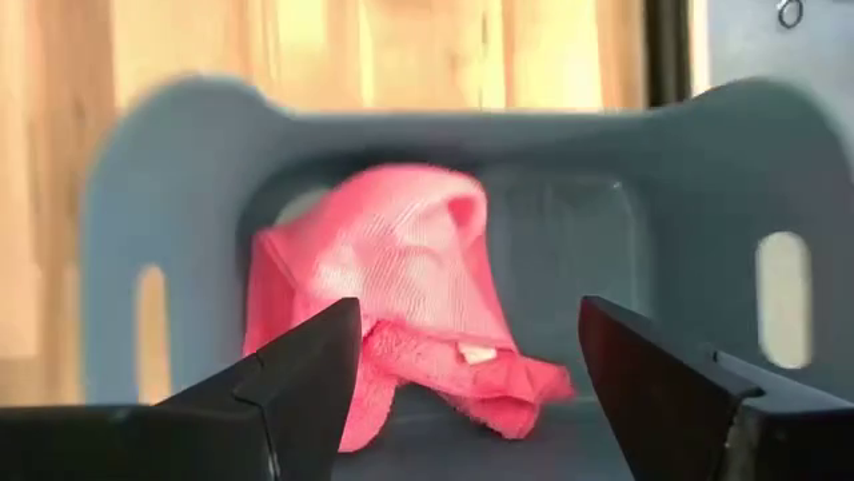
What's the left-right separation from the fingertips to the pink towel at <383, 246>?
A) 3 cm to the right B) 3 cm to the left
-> B
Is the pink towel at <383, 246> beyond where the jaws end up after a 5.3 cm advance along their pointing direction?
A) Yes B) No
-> A
